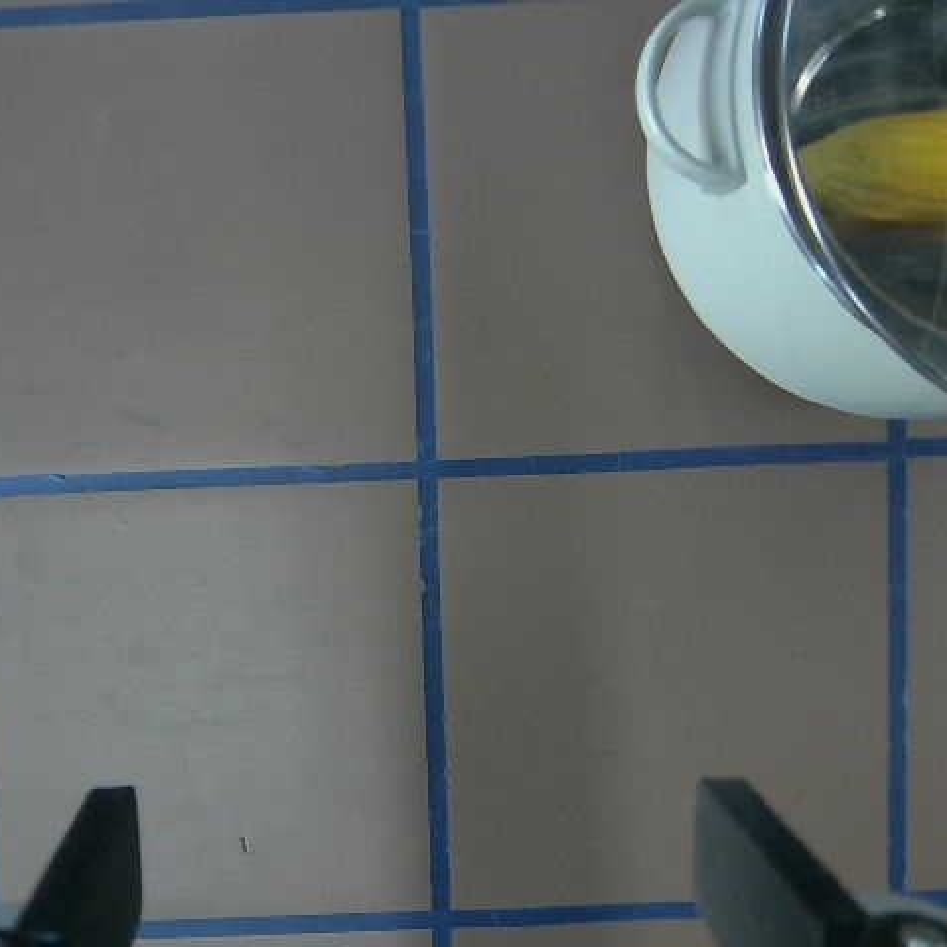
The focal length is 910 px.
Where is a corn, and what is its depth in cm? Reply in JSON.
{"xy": [892, 168], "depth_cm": 37.1}
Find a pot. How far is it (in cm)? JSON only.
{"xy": [839, 304], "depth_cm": 33.3}
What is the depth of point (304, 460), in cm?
47.0
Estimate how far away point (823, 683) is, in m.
0.47
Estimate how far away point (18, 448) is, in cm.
47.2
